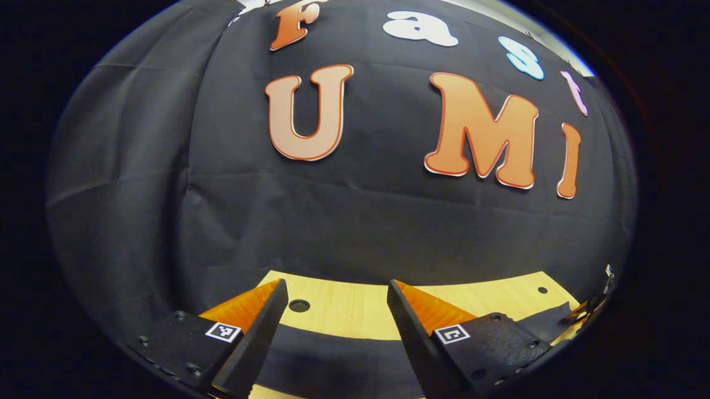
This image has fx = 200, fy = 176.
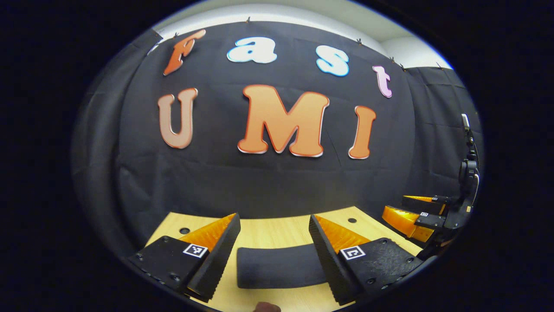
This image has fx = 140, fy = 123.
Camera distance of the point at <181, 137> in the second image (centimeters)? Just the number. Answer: 46.5
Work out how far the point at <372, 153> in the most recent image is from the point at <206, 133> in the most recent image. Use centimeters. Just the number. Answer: 71.8
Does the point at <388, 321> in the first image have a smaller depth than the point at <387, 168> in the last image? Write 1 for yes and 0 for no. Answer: 1
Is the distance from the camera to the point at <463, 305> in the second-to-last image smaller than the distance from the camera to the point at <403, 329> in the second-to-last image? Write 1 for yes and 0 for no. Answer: 0
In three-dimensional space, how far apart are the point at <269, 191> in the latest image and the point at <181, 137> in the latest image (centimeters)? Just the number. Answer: 46.0
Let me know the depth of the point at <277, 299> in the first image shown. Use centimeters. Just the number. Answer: 11.3
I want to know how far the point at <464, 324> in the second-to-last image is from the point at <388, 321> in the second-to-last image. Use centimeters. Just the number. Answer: 35.4
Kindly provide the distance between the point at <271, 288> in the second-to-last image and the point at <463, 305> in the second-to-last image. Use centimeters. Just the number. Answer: 50.7
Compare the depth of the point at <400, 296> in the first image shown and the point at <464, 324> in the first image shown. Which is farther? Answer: point at <400, 296> in the first image shown
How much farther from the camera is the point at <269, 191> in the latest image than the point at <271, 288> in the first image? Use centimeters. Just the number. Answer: 45.4
